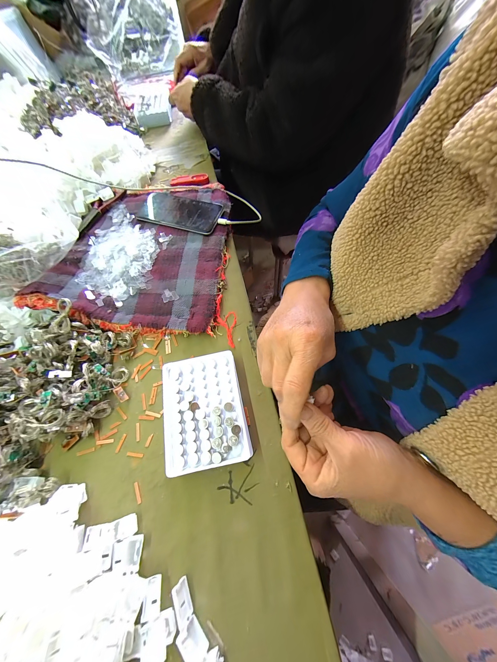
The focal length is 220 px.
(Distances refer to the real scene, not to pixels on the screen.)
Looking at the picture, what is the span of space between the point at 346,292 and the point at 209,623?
0.348 meters

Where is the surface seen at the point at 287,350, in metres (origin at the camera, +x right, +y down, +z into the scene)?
(0.034, 0.017, 0.191)

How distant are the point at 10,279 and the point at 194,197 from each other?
0.346 metres

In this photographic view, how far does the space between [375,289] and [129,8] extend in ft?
4.944

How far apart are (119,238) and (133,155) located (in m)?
0.273

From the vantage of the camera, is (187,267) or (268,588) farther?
(187,267)

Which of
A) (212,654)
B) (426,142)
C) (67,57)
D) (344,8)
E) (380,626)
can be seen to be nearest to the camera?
(426,142)

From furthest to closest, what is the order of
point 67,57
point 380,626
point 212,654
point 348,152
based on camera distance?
point 67,57 → point 380,626 → point 348,152 → point 212,654

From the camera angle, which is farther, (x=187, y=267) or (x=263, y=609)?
(x=187, y=267)

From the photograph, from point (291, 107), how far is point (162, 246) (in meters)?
0.380

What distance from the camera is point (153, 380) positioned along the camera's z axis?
1.018 feet

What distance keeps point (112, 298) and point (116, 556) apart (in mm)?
322

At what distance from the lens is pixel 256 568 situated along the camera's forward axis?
8.50 inches

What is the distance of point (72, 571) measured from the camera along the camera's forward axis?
0.209m

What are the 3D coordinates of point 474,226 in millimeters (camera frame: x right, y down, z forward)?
(136, -63, 132)

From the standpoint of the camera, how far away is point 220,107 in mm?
473

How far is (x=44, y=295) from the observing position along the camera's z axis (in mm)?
310

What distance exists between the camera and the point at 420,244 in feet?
0.612

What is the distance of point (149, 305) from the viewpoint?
345 millimetres

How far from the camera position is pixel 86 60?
947 mm

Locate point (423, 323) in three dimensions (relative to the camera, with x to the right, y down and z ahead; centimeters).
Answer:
(16.1, -0.7, 20.2)

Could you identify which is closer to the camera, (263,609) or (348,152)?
(263,609)

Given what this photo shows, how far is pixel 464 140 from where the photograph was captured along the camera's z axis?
0.388 ft
